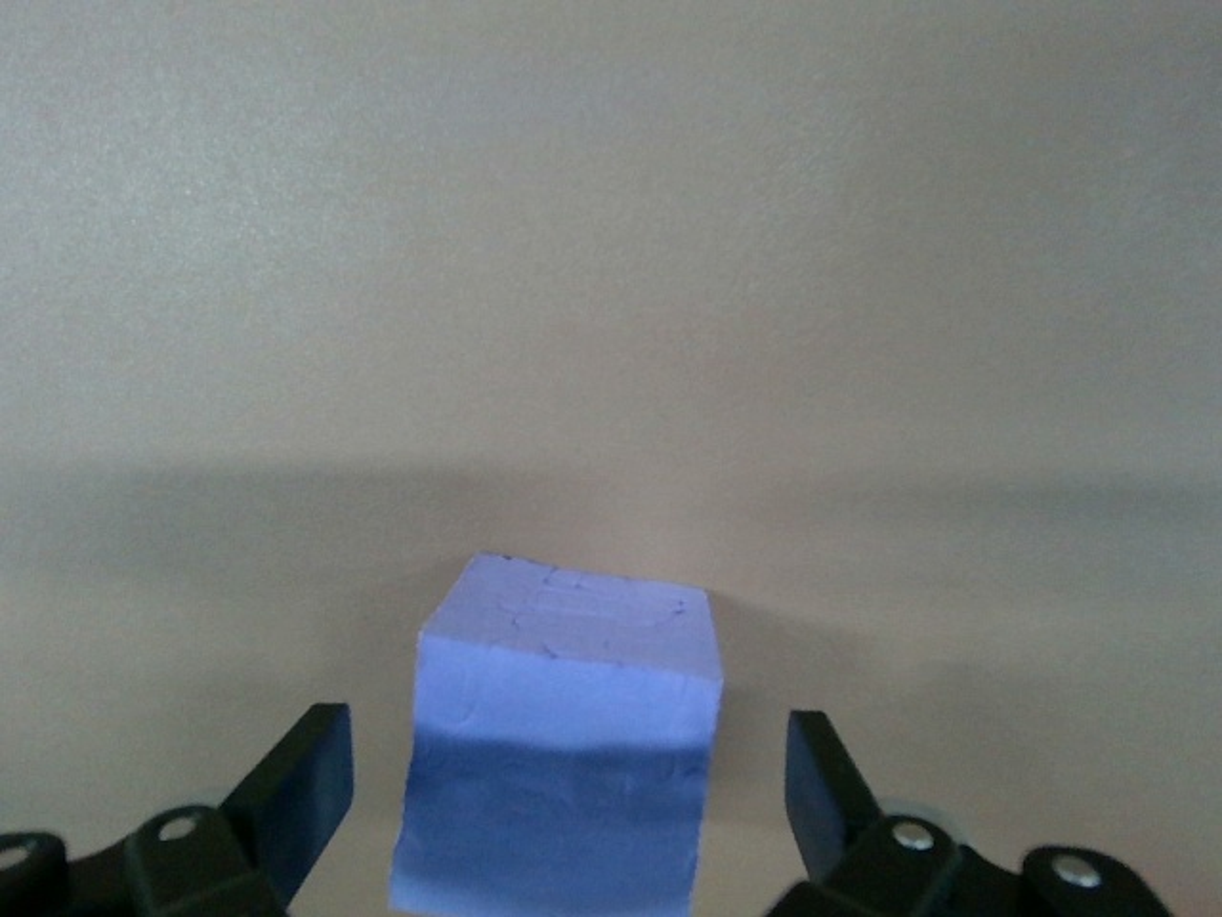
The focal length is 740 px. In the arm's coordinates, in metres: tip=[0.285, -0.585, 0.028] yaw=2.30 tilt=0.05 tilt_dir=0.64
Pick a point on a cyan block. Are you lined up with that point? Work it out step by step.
Cyan block: pixel (569, 682)
Spot straight below the gripper: (570, 746)
Error right in the image ≈ 0.002 m
Error up in the image ≈ 0.026 m
Image right, in the arm's axes = (cos(yaw), sin(yaw)) = (cos(2.30), sin(2.30)) = (-0.666, 0.746)
Image up, in the arm's axes = (-sin(yaw), cos(yaw)) = (-0.746, -0.666)
Move = error right × image right + error up × image up = 0.002 × (-0.666, 0.746) + 0.026 × (-0.746, -0.666) = (-0.021, -0.016) m
Goal = tip + move = (0.285, -0.585) + (-0.021, -0.016) = (0.264, -0.601) m
Length of the move = √((-0.021)² + (-0.016)²) = 0.026 m
Lined up (within 0.02 m)? 0.026 ≥ 0.02, so no
